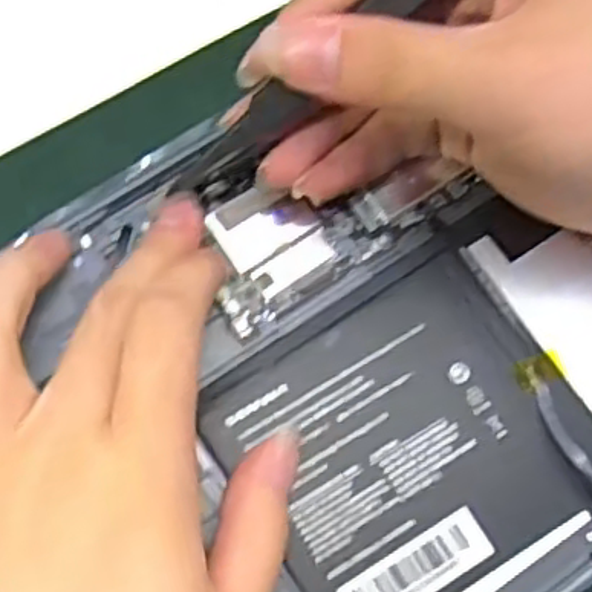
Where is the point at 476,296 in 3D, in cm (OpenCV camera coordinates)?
(5.2, 0.0, 26.7)

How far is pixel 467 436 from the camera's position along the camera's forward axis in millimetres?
255

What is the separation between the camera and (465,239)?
0.273 metres

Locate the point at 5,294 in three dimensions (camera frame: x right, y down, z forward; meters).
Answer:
(-0.072, 0.000, 0.216)

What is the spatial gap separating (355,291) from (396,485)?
58 millimetres

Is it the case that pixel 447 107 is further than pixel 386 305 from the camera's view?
No

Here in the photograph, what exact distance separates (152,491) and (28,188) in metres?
0.144

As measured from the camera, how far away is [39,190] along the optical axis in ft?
0.997

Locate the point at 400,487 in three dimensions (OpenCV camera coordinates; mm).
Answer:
(29, 53, 248)

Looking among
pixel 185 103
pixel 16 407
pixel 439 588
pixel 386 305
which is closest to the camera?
pixel 16 407

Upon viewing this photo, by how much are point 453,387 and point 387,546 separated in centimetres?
4.9

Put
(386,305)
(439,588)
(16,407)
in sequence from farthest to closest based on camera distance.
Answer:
(386,305), (439,588), (16,407)

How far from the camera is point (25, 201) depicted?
0.302 metres

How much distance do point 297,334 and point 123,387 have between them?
0.064m

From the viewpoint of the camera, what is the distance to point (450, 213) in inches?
10.82

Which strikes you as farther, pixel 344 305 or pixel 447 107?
pixel 344 305

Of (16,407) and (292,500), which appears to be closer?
(16,407)

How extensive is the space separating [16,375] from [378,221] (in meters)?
0.118

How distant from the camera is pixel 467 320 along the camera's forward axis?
265 millimetres

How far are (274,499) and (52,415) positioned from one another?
0.062m

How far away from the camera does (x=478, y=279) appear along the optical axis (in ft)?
0.882

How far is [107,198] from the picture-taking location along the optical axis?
10.37 inches

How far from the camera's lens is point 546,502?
0.826 feet
